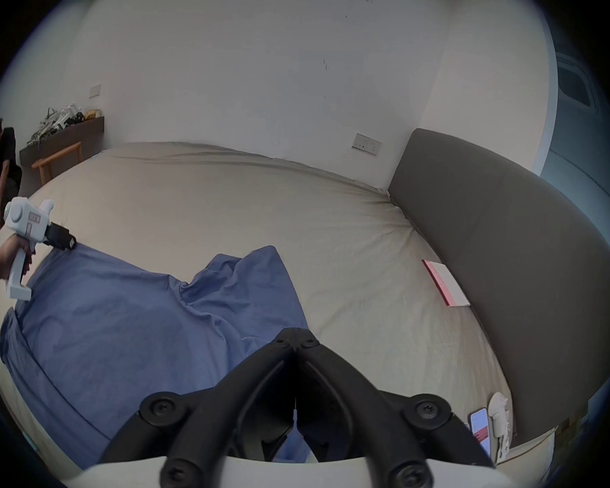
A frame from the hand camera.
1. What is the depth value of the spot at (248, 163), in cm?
90.8
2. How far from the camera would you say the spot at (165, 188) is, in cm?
53.6
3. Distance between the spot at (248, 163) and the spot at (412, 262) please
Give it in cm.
87.2
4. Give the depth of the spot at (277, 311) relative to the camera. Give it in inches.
12.5
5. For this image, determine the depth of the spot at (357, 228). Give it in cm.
66.2
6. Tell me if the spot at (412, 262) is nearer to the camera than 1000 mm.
yes
